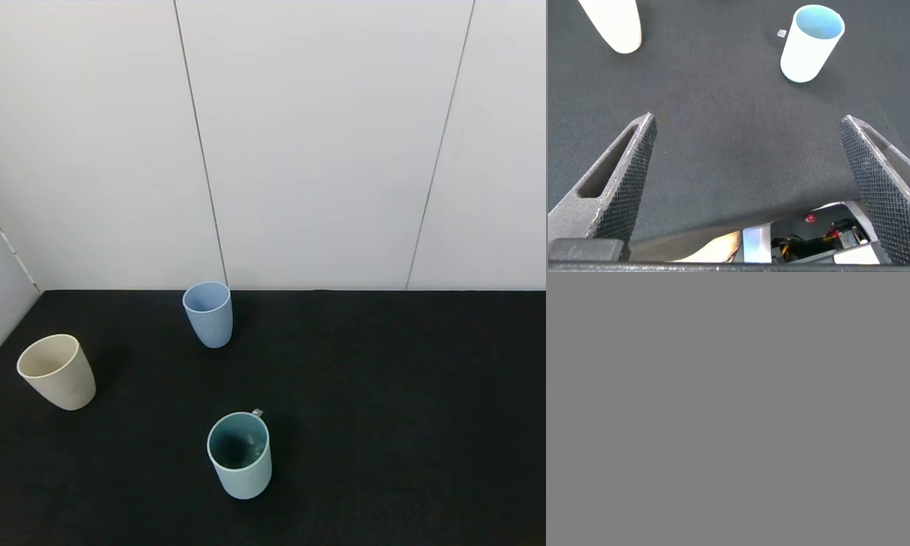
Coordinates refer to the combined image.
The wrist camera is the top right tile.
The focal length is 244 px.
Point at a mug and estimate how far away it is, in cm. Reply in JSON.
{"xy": [810, 42], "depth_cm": 33.0}
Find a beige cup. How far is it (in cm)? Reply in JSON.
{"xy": [613, 22], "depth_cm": 35.7}
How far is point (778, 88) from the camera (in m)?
0.401
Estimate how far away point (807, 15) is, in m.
0.361
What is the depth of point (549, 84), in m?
0.393
